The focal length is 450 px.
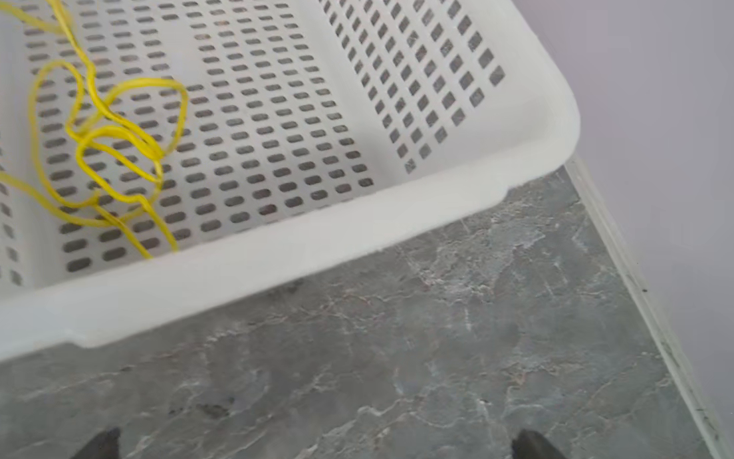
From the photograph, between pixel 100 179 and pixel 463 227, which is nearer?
pixel 100 179

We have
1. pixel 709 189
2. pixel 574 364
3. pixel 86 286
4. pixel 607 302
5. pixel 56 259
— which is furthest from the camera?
pixel 709 189

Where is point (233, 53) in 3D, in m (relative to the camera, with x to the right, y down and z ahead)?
(-0.087, -0.107, 0.275)

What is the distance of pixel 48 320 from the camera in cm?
9.9

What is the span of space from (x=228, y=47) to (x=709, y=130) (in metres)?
0.319

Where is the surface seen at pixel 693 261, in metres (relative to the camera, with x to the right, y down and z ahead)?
(0.219, 0.019, 0.335)

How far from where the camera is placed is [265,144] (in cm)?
25.9

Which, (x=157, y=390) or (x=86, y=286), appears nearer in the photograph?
(x=86, y=286)

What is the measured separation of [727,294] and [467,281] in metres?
0.179

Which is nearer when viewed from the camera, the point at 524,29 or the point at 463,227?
the point at 524,29

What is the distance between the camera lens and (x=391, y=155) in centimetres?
27.1

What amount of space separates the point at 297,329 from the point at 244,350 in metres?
0.028

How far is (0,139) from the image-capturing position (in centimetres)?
18.7

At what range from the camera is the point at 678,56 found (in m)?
0.327

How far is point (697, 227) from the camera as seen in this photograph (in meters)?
0.331

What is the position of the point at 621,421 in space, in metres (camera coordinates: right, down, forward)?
(0.134, 0.096, 0.266)

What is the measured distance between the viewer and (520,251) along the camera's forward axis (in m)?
0.292

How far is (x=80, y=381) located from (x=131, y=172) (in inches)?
3.79

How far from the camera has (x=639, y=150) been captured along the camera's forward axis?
0.357 metres

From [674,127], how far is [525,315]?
178 mm

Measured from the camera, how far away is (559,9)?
39.7cm

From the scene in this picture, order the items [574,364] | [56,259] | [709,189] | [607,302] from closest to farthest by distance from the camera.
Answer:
[56,259] < [574,364] < [607,302] < [709,189]

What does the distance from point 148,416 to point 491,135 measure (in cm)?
19.2
